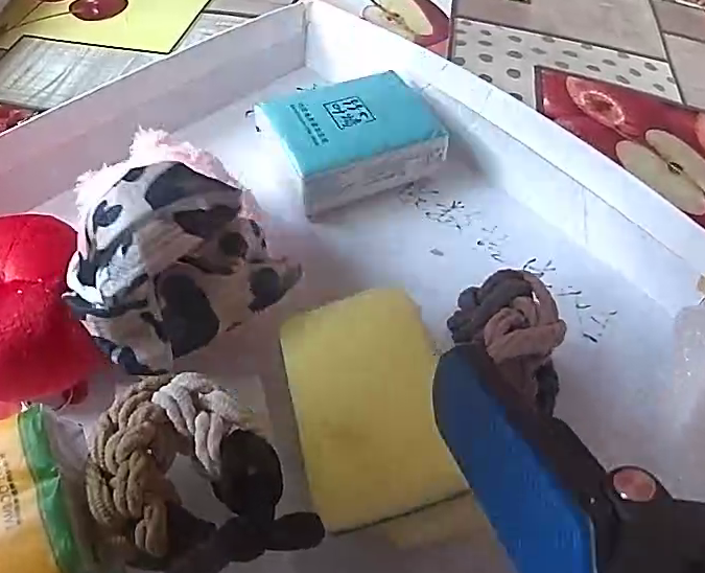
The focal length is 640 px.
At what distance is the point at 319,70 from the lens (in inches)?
13.27

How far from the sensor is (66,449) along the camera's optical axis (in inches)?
6.25

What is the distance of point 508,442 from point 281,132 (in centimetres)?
19.1

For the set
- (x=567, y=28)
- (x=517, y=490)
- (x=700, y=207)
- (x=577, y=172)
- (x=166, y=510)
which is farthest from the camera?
(x=567, y=28)

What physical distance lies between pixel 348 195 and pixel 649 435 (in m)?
0.161

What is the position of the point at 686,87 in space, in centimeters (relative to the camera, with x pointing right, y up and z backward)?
(23.1, 11.4, -37.4)

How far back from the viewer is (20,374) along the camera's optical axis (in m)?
0.175

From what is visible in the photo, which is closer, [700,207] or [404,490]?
[404,490]

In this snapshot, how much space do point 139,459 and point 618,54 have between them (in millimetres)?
384

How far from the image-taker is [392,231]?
0.894 feet

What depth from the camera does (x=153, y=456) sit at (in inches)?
6.36

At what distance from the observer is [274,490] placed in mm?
167

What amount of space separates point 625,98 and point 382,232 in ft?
0.645

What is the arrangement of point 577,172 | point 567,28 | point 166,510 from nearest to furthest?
point 166,510 < point 577,172 < point 567,28

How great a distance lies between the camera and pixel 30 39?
0.346 meters

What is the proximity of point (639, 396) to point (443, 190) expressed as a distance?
0.127m

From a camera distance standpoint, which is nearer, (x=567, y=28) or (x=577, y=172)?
(x=577, y=172)

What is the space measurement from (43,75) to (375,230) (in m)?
0.213

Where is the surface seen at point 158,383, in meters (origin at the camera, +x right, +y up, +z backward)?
(-0.054, -0.028, -0.177)

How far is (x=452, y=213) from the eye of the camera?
11.10 inches

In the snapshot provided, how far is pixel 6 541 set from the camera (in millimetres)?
139

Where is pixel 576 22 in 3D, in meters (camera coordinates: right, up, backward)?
(0.167, 0.170, -0.407)

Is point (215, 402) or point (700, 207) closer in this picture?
point (215, 402)
